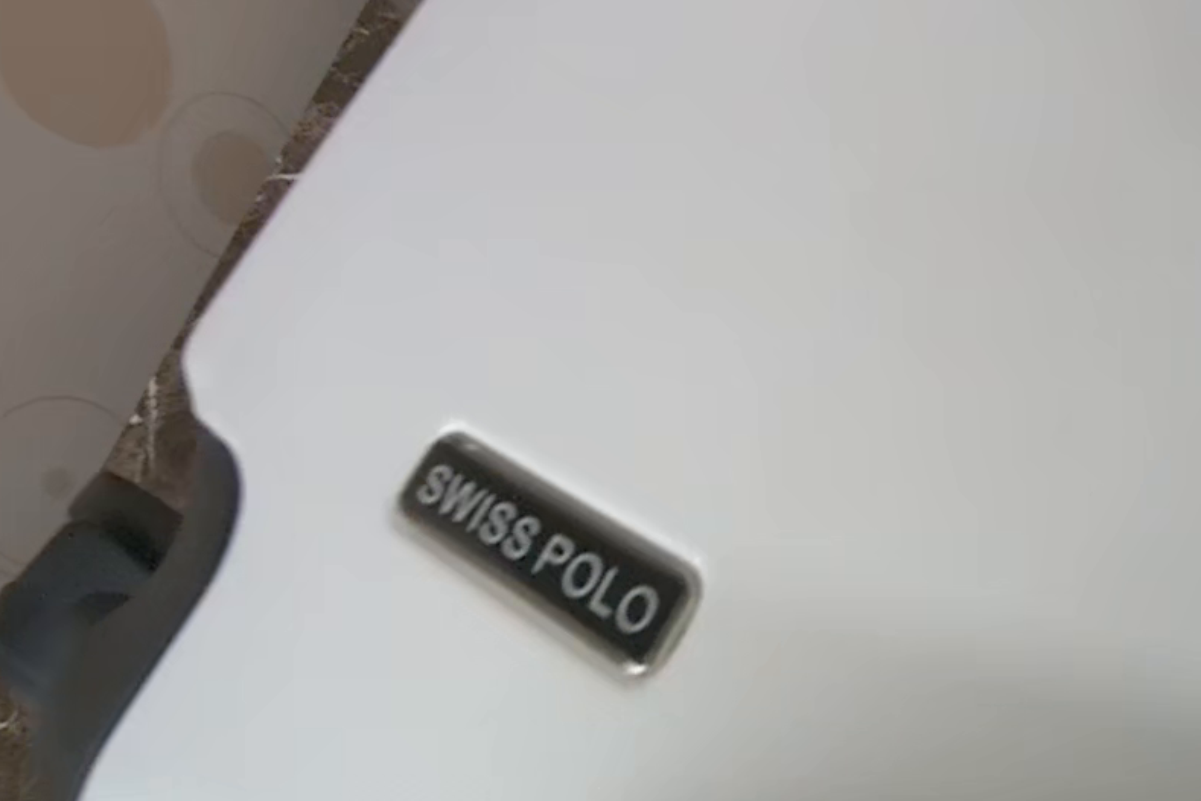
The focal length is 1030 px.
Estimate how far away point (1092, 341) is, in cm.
12.8
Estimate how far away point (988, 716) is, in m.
0.117
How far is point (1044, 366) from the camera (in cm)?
13.0
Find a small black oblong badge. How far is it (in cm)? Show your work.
Location: (504, 524)
Opposite edges: (518, 595), (580, 502)
Size in the image = √((580 - 518)² + (595 - 502)²) = 112 px
Actual size ≈ 1.6 cm
Depth = focal length · actual size / size in the image = 1030 · 1.6 / 112 = 14.7 cm
